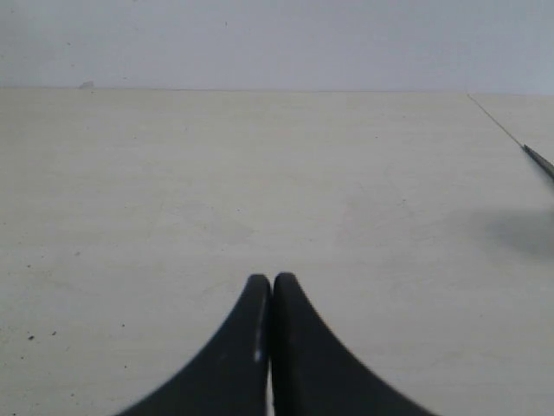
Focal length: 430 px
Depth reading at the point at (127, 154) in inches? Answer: 19.7
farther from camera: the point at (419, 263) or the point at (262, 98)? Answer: point at (262, 98)
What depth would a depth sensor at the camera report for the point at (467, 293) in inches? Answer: 13.4
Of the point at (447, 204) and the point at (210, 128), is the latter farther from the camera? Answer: Yes
